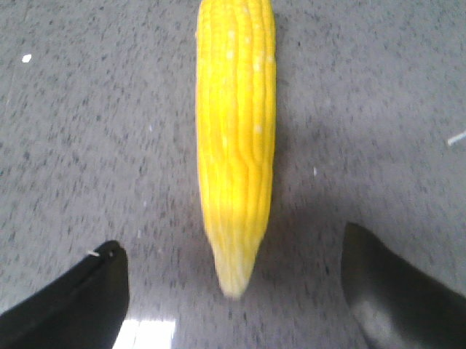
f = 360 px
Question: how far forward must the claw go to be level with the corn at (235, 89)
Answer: 0.107 m

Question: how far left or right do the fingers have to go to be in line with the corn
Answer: left by 0.001 m

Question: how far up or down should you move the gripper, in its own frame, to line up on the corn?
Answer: up by 0.041 m

